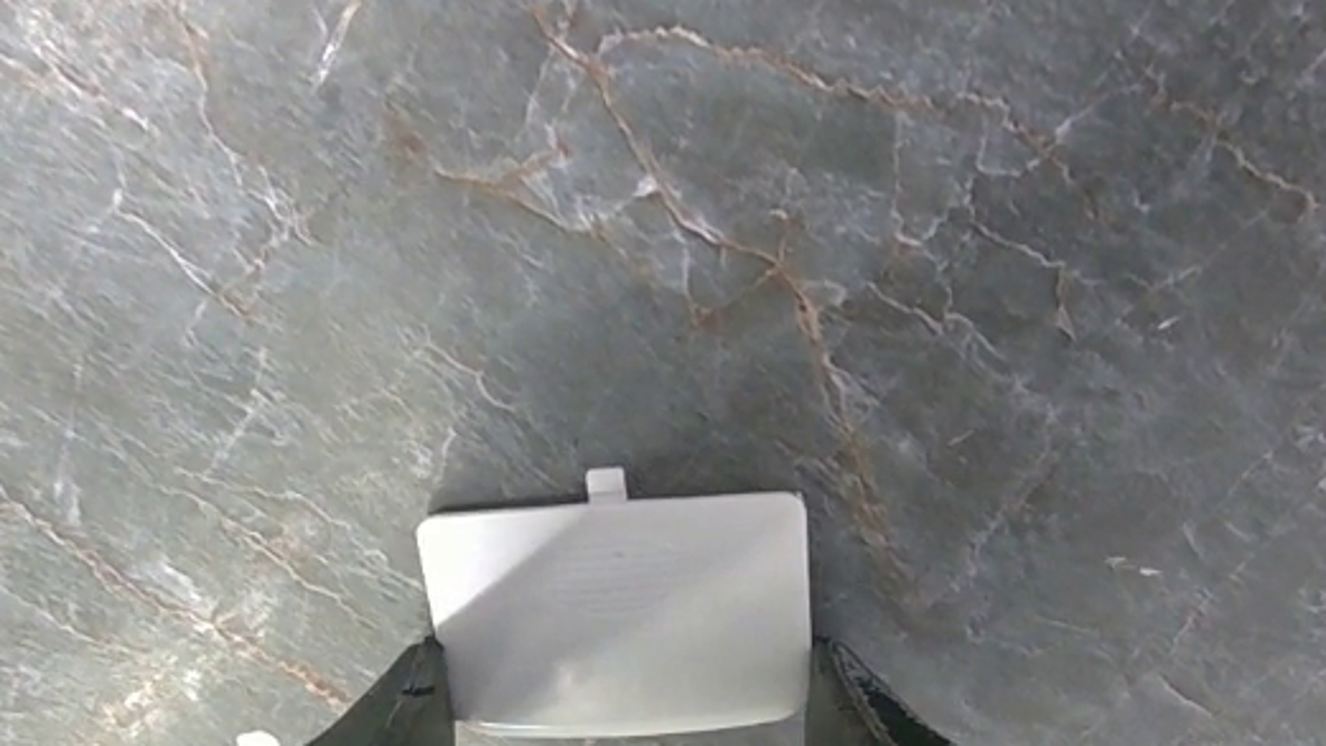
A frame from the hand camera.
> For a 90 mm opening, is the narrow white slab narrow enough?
Yes.
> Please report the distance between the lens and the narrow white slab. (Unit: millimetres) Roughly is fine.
142
